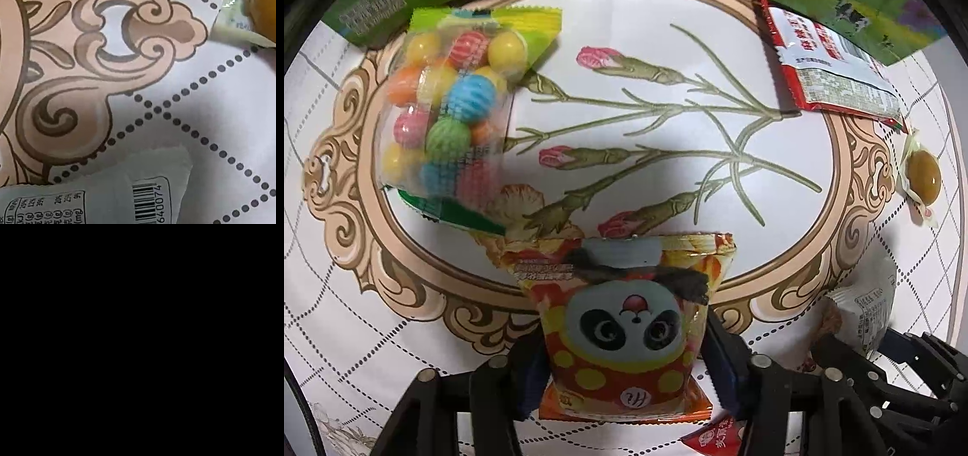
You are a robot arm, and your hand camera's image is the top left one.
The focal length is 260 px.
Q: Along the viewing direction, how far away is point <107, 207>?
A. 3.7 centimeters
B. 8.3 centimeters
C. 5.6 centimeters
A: B
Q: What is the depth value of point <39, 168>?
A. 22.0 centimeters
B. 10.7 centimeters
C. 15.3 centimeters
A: B
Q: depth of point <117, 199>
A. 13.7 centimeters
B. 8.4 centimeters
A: B
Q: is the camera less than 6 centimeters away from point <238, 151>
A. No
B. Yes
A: A
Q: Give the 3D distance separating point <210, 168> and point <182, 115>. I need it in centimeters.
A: 2.3 centimeters
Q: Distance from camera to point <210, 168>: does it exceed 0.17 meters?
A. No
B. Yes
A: A
